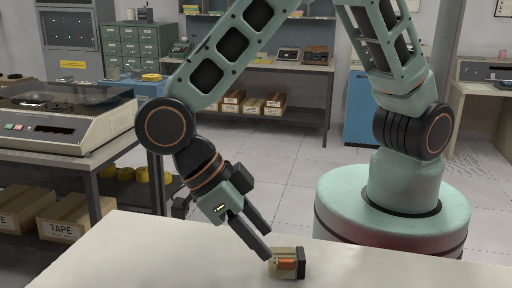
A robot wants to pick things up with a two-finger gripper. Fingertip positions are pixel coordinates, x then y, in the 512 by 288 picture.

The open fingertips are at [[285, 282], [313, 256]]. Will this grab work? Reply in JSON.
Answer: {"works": true}

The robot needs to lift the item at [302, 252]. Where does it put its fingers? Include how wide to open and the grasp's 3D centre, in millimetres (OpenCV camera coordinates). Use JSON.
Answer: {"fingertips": [[288, 268], [311, 268]], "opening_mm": 35, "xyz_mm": [67, 190, 602]}

